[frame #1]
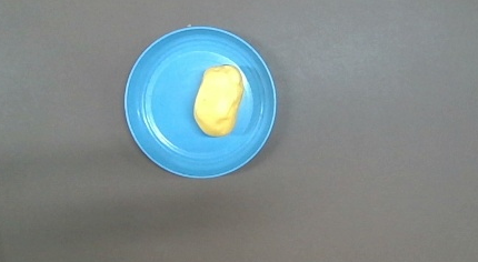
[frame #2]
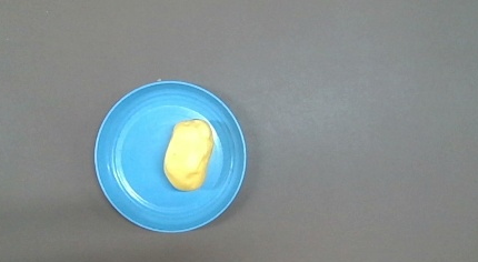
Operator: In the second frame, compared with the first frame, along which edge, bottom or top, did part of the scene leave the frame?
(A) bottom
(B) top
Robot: (A) bottom
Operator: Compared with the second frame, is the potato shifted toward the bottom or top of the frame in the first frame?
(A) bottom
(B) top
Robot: (B) top
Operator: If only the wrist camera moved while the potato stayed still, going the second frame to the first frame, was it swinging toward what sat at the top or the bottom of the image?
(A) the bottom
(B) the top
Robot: (A) the bottom
